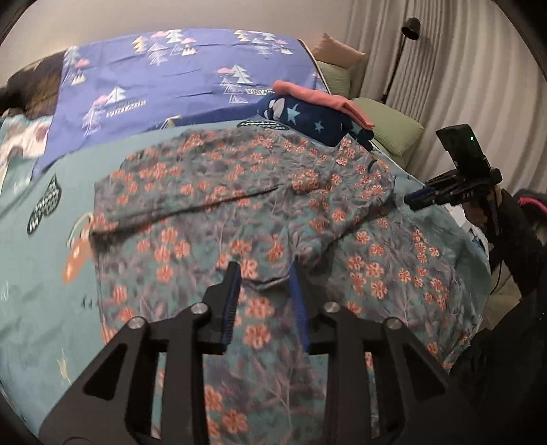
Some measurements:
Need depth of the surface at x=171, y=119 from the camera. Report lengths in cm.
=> 57.5
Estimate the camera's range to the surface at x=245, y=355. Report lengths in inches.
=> 5.1
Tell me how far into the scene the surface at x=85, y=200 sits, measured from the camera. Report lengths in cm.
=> 27.7
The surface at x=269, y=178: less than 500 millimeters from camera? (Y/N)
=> Y
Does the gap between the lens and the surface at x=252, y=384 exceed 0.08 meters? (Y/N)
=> Y
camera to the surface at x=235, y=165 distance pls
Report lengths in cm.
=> 32.1
